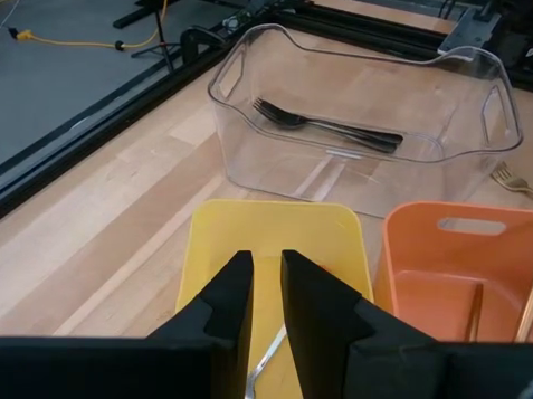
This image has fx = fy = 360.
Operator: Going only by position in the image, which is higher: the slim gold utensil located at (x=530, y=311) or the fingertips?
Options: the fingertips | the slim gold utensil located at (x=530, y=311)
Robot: the fingertips
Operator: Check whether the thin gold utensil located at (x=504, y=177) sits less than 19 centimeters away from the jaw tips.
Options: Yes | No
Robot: No
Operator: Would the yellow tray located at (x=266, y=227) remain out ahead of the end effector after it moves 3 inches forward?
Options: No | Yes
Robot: Yes
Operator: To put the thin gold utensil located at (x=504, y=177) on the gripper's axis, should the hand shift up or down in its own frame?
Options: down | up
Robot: down
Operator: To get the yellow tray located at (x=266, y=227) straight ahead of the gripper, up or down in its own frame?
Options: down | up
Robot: down
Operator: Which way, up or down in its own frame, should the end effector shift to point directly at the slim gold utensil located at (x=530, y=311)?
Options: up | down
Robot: down
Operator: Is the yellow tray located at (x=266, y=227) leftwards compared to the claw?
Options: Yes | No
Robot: No
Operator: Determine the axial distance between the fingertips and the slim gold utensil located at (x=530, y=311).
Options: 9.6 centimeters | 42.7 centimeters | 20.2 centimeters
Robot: 9.6 centimeters
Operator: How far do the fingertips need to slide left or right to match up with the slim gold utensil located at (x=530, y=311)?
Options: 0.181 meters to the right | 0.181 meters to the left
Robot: 0.181 meters to the right
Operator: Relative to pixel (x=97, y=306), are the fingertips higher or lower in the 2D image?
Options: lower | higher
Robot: higher
